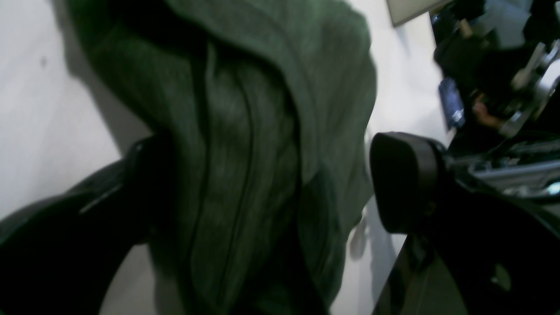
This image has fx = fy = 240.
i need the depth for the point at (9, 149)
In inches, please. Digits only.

2.7

